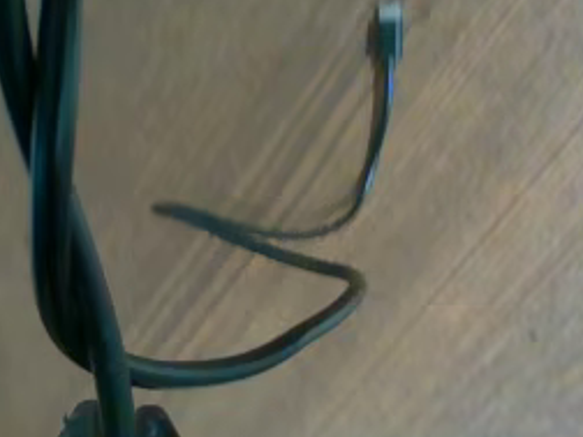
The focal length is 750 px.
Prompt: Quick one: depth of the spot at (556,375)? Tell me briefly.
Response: 34.6 cm from the camera.

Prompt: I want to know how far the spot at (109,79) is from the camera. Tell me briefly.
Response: 36.3 cm, roughly.

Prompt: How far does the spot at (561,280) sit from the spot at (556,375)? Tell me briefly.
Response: About 4.1 cm, straight-line.

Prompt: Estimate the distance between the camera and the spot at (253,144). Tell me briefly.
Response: Roughly 35.3 cm.

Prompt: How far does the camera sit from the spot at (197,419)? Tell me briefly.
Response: It's about 39.0 cm away.

